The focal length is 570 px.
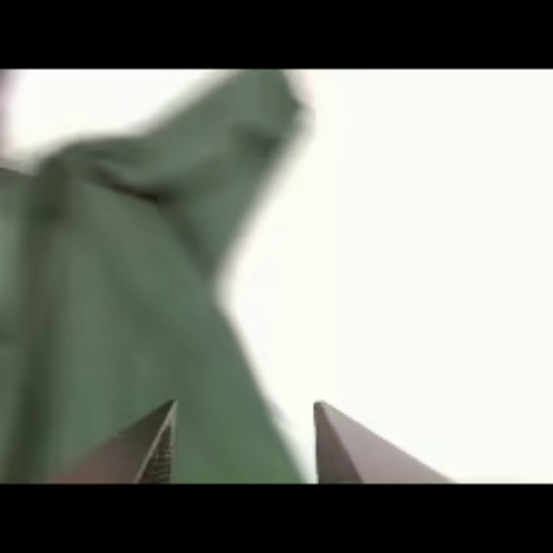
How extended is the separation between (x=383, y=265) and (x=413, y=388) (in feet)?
0.23

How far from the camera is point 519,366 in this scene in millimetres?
286

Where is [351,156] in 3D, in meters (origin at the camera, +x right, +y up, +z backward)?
(0.060, 0.081, -0.306)

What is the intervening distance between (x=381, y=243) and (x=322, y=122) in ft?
0.24

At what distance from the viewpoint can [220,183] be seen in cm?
34.6

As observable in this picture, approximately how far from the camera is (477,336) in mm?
293

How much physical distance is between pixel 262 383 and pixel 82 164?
0.19m

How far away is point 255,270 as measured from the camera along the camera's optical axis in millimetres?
347

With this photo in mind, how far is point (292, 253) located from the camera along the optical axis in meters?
0.33

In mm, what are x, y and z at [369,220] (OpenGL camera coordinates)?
(70, 47, -308)

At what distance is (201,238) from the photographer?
0.36 meters

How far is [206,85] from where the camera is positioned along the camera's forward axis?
338mm

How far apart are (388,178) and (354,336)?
90 millimetres

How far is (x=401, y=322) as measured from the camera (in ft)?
1.02

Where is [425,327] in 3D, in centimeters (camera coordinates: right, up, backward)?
(10.1, -1.1, -30.6)

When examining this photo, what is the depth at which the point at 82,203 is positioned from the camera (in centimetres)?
37.4

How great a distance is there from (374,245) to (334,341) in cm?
6.1

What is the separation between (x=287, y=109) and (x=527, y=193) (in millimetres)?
132
